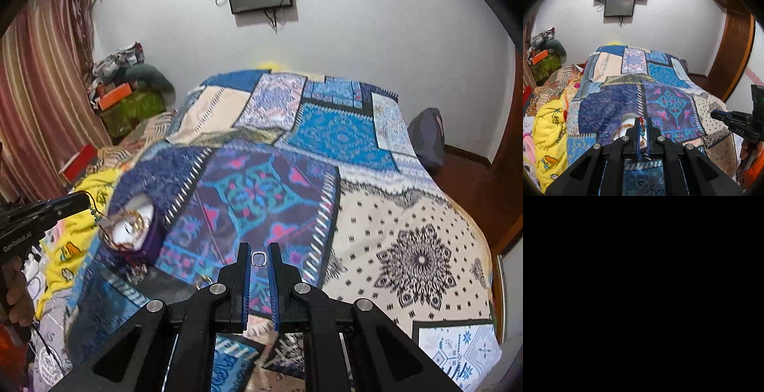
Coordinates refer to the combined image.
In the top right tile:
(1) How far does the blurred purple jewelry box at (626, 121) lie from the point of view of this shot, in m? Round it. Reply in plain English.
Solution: The camera sees the blurred purple jewelry box at (626, 121) at a depth of 0.21 m.
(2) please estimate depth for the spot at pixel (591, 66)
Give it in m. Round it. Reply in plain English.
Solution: In camera coordinates, the spot at pixel (591, 66) has a depth of 0.46 m.
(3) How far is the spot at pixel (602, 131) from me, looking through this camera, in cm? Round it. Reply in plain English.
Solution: The z-distance from the camera to the spot at pixel (602, 131) is 20 cm.
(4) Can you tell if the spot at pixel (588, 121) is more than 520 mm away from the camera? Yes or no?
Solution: No.
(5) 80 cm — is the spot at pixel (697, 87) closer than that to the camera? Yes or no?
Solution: Yes.
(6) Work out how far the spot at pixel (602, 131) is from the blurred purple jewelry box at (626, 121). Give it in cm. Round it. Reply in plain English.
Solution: The spot at pixel (602, 131) and the blurred purple jewelry box at (626, 121) are 7 cm apart.
